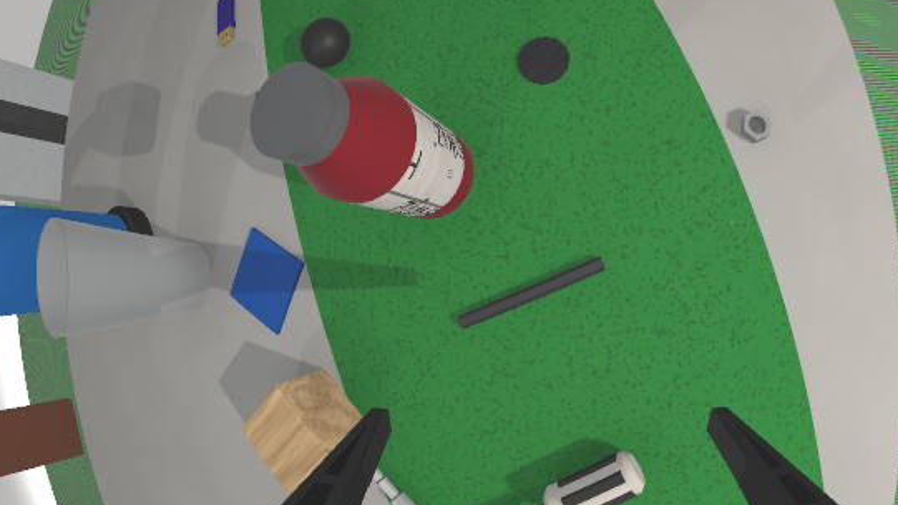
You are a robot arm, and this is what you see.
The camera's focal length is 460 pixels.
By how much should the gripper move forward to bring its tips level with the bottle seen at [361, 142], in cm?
5.0 cm forward.

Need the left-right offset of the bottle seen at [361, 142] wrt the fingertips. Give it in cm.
Maybe 5.7 cm left.

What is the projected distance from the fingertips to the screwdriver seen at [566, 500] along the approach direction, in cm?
Something like 6.2 cm.

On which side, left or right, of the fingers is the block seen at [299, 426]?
The answer is left.

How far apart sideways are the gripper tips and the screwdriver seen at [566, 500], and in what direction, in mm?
15 mm right.

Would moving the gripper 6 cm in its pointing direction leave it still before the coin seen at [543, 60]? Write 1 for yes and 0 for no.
1

